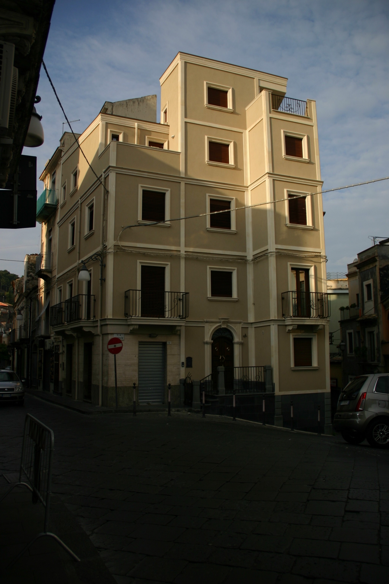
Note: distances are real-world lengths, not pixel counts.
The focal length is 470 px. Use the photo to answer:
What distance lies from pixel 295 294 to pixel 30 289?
2349 cm

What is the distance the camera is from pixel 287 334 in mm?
19344

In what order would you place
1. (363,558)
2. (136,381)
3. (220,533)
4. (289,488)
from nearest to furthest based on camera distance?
(363,558) < (220,533) < (289,488) < (136,381)

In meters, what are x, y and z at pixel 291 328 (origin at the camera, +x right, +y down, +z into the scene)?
(4.01, 1.52, 19.22)

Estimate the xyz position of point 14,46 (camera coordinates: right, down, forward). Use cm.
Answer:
(-191, -259, 494)

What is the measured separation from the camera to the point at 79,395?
21844 millimetres

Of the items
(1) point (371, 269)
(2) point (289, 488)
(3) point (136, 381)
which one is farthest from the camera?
(1) point (371, 269)

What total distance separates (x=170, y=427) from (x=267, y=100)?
1507 centimetres

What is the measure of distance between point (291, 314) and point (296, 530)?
1495 centimetres

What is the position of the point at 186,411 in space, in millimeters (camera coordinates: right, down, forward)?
(-289, 4390, 17172)

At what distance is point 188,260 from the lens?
20.0 meters

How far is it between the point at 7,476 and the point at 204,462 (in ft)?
10.5

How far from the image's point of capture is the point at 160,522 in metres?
5.22

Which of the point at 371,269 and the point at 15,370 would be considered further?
the point at 15,370

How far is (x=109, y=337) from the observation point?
18.3 metres

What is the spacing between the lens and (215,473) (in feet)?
24.1

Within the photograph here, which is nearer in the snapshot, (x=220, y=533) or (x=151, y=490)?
(x=220, y=533)

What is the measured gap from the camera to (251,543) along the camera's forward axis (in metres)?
4.51

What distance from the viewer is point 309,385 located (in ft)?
64.3

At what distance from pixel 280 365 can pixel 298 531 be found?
1450cm

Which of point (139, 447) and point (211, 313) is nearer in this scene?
point (139, 447)

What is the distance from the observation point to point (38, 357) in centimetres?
3275

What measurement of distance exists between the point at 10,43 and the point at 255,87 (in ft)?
65.4
